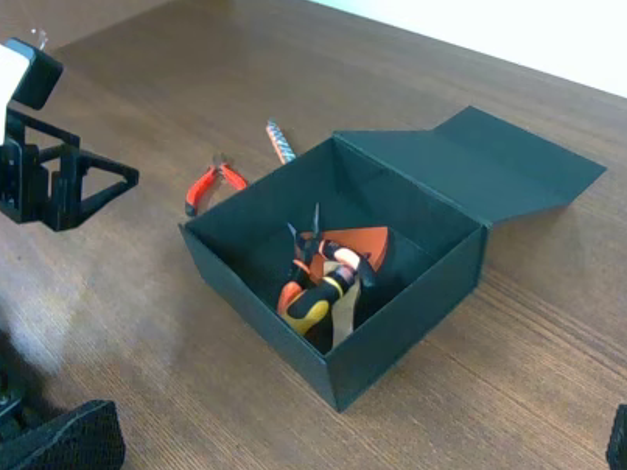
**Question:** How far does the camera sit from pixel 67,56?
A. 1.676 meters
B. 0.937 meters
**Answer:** B. 0.937 meters

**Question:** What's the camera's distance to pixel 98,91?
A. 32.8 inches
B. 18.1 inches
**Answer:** A. 32.8 inches

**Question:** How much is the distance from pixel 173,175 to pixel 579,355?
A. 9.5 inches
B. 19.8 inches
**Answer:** B. 19.8 inches

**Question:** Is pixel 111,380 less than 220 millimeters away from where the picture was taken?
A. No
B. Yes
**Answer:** A. No

